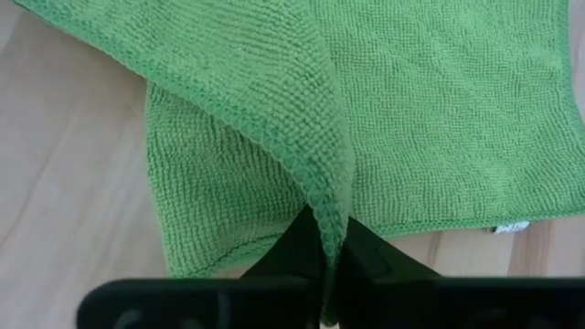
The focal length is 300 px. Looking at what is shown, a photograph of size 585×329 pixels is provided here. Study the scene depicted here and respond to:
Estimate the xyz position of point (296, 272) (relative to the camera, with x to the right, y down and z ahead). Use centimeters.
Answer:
(0.0, 2.1, 5.9)

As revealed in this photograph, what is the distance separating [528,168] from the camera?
14.8 centimetres

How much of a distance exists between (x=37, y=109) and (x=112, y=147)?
0.029 m

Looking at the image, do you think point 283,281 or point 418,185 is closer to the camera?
point 283,281

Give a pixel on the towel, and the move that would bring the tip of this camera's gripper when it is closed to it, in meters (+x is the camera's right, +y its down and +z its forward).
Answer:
(439, 119), offset (0.060, -0.042, 0.033)

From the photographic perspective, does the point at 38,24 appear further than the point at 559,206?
No

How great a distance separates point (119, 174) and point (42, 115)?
34 mm

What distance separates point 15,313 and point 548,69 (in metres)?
0.262

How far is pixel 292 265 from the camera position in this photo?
0.062 m

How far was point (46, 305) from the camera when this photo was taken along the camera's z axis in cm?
10.1

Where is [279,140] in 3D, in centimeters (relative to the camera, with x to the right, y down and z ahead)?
(-0.4, -0.8, 8.5)

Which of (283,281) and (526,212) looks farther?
(526,212)

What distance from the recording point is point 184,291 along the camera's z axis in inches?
1.36

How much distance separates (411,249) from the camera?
13.6 cm

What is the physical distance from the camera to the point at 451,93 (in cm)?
14.6

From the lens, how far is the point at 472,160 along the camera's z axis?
14.3cm

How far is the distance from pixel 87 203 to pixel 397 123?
13.1cm

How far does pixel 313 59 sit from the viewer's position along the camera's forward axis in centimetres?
9.8
